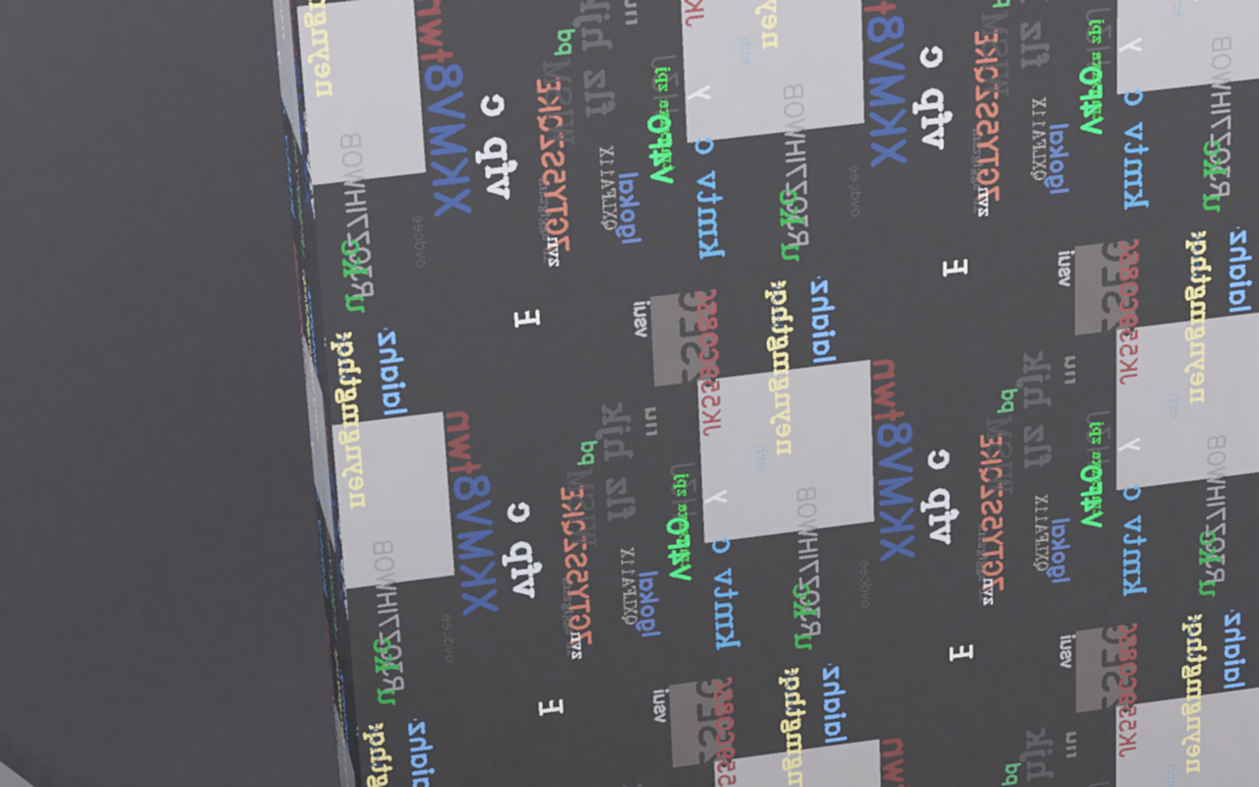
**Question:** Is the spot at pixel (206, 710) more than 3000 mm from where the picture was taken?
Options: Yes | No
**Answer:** No

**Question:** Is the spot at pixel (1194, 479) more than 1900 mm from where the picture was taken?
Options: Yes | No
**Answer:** No

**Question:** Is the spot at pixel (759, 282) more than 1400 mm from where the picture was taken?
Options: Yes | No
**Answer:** No

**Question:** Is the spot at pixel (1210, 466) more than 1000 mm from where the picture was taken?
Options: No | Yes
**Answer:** No

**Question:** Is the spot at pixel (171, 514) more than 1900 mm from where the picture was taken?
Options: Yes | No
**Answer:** No

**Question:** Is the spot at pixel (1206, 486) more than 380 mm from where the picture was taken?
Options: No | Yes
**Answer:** Yes

